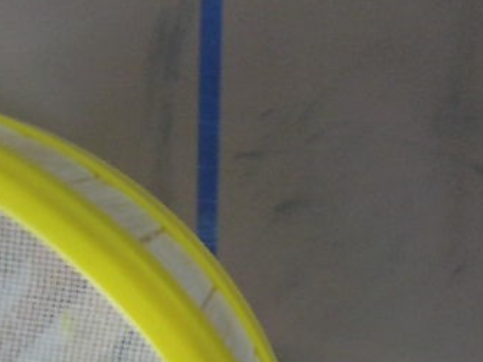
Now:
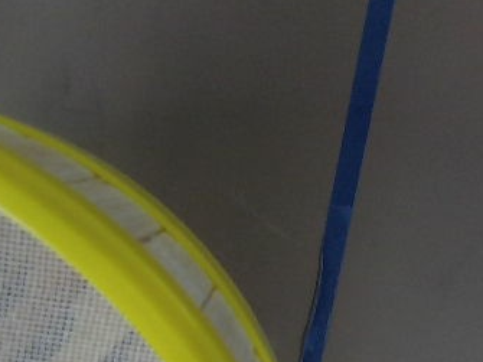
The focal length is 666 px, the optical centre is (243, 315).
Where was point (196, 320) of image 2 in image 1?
moved
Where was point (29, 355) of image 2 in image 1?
moved
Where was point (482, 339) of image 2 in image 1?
out of view
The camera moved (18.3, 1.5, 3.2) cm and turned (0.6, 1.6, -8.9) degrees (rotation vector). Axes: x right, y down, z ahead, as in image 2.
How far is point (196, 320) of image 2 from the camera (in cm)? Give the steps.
In image 1: it moved, so can't triangulate
Estimated depth ≈ 11.2 cm
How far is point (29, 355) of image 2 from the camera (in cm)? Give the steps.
In image 1: it moved, so can't triangulate
Estimated depth ≈ 14.6 cm
